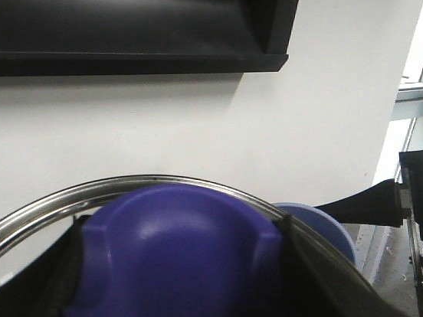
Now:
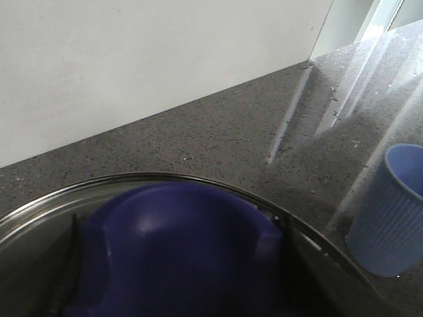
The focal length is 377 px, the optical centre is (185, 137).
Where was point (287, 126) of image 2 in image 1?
hidden
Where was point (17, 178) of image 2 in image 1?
hidden
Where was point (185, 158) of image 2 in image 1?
hidden
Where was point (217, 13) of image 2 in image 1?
[274, 168]
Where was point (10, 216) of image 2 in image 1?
moved
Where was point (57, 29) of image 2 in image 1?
hidden
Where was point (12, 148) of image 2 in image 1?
hidden
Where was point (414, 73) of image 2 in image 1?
out of view
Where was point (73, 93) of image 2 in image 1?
hidden
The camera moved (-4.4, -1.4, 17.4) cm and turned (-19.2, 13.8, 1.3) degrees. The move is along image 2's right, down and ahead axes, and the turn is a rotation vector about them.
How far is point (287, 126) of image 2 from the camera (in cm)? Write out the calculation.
In image 1: hidden, so can't triangulate
Depth: about 51.2 cm
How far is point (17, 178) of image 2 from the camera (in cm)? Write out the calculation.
In image 1: hidden, so can't triangulate
Depth: about 35.9 cm
